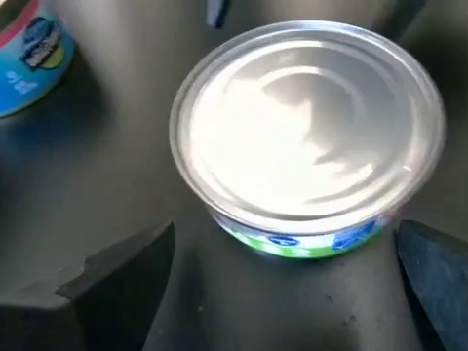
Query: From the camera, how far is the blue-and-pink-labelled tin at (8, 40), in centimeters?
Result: It's about 14.2 centimeters away.
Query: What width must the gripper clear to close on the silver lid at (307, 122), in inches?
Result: Approximately 3.1 inches.
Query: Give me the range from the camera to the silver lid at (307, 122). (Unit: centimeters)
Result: The depth is 9.4 centimeters.
